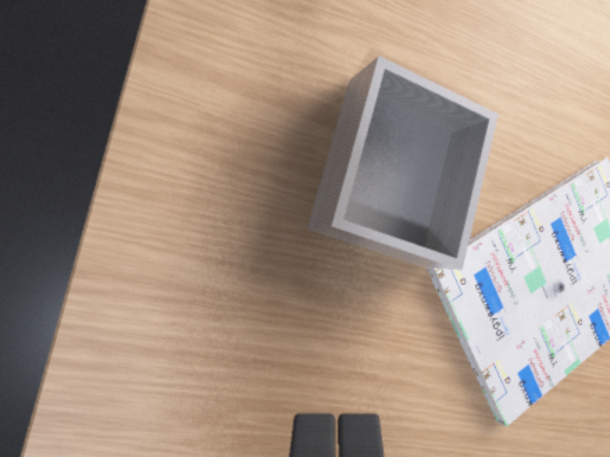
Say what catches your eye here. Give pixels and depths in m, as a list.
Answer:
- nut [559, 286]: 0.435 m
- book [520, 296]: 0.420 m
- bin [405, 168]: 0.399 m

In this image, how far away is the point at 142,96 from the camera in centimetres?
33.9

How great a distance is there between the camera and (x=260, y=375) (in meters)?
0.357

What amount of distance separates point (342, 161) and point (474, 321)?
186 mm

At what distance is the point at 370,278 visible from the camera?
15.28 inches

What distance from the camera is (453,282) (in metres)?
0.399

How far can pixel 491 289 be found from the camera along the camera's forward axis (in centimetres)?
41.0

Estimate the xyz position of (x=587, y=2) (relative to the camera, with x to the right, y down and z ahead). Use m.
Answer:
(0.295, -0.237, 0.478)

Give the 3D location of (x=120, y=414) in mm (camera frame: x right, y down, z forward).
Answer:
(-123, 125, 327)

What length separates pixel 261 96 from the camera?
14.39 inches

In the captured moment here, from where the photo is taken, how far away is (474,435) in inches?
16.28

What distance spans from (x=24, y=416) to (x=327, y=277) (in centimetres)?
82.5

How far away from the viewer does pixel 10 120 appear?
0.931m

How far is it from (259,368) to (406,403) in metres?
0.132
